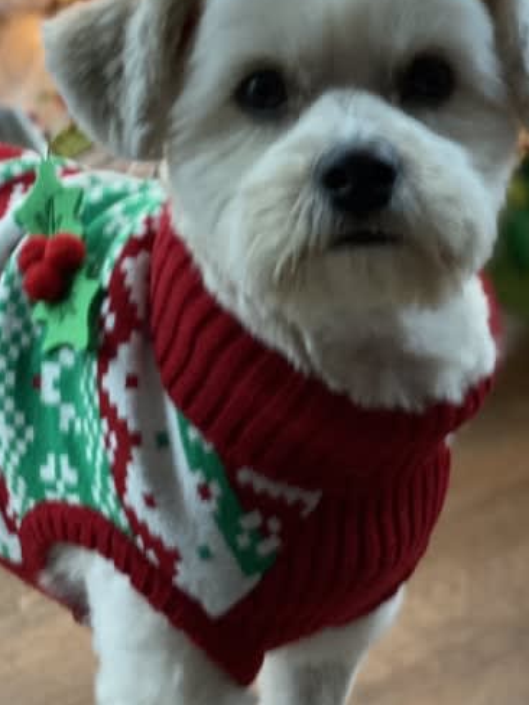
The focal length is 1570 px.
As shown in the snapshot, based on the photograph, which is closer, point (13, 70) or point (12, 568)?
point (12, 568)

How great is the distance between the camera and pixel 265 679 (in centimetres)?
144

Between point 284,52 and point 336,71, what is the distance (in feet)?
0.12

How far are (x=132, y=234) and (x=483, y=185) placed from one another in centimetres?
29

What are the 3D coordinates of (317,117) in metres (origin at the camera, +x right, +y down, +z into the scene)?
(0.03, -0.15, 1.03)

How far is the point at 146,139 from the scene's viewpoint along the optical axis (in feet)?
3.67

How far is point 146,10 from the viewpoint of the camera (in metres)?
1.09

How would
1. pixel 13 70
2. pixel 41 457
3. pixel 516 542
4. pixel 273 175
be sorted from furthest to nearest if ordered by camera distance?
pixel 13 70
pixel 516 542
pixel 41 457
pixel 273 175

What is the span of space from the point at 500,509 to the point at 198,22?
1.18 metres

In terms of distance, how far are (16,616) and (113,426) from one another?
0.85m

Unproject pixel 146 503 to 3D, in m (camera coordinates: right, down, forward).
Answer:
(-0.08, 0.11, 1.11)

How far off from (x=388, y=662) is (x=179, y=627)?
28.9 inches

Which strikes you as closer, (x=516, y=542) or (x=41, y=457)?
(x=41, y=457)

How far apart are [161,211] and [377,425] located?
0.26 m

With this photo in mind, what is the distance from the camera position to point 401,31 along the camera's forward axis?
3.42 feet

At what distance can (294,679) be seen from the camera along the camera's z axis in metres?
1.41

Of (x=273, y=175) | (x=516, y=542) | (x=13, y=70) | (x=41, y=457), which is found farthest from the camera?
(x=13, y=70)

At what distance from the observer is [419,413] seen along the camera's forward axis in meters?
1.14

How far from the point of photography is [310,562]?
114 centimetres

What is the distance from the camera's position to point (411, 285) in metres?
1.04

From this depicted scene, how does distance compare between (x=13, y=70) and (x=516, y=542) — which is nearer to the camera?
(x=516, y=542)

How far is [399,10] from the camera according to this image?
1.04m

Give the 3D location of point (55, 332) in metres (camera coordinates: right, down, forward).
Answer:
(-0.16, -0.01, 1.17)
